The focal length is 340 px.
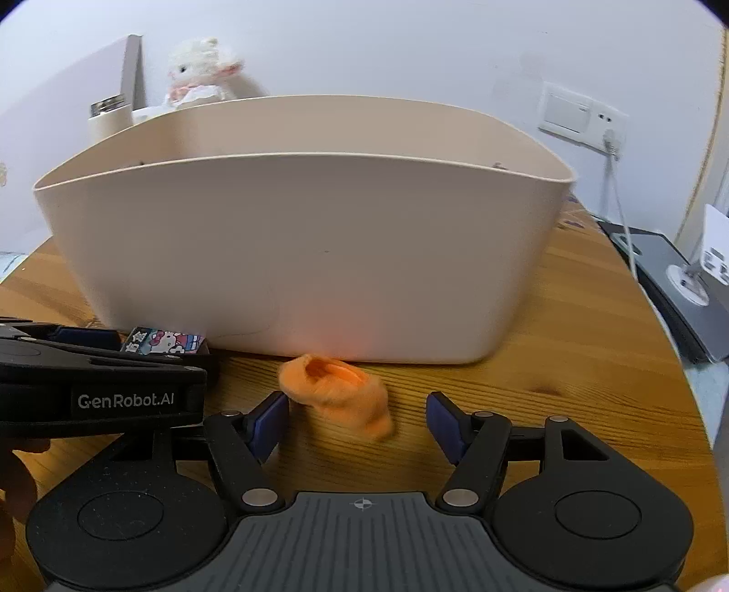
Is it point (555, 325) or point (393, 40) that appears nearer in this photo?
point (555, 325)

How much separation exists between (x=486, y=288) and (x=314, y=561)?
0.124m

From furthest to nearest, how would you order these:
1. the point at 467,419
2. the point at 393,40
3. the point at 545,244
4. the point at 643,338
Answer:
the point at 393,40 > the point at 643,338 > the point at 545,244 > the point at 467,419

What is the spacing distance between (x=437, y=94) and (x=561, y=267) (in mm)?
368

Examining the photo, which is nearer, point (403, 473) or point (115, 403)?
point (115, 403)

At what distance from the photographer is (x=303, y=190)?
105 millimetres

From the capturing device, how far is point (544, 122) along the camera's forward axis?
44.1 cm

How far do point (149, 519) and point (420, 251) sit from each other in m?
0.117

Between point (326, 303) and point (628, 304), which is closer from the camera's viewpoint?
point (326, 303)

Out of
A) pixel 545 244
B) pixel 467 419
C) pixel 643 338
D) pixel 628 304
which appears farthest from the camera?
pixel 628 304

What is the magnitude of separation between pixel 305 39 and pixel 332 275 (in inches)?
21.37

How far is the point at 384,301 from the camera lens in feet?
0.470

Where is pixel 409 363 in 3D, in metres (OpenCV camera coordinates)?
(0.024, 0.024, 0.180)

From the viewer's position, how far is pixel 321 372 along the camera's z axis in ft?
0.523

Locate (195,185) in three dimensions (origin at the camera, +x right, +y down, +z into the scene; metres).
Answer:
(-0.060, -0.047, 0.102)

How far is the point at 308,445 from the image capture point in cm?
15.2

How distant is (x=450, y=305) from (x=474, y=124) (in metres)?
0.187

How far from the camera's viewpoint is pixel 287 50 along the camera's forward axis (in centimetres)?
43.6

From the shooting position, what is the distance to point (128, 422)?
3.11 inches

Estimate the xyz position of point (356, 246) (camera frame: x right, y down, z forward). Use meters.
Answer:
(-0.003, -0.027, 0.122)

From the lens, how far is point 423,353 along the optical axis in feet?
0.559

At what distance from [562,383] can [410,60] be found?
0.518 metres

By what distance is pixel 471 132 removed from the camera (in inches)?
9.53
